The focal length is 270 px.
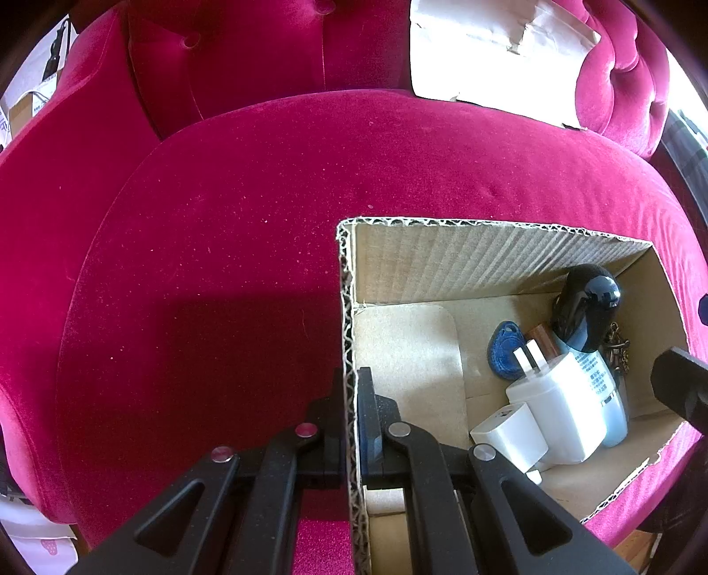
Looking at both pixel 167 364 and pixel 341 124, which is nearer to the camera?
pixel 167 364

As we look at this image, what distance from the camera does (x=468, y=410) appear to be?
12.3 centimetres

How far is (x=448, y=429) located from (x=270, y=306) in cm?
11.6

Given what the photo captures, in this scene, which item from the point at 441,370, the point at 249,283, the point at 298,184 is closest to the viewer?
the point at 441,370

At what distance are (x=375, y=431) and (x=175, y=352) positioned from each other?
0.13 m

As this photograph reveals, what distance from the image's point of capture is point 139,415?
0.404 feet

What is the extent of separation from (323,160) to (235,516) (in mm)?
229

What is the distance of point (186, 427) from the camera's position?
0.12m

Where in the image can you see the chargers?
(557, 406)

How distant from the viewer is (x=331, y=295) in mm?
151

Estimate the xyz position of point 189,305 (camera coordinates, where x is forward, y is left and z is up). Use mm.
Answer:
(152, 102, -1)

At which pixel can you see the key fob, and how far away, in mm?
(502, 348), 131 mm

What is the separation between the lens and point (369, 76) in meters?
0.27

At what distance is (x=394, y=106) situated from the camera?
0.24 meters

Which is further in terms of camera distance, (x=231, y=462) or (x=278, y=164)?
(x=278, y=164)

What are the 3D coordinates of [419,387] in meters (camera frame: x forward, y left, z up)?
(0.129, -0.035, -0.041)

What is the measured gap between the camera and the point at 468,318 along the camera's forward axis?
0.464ft

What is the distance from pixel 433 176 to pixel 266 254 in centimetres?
13.9

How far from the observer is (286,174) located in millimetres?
195
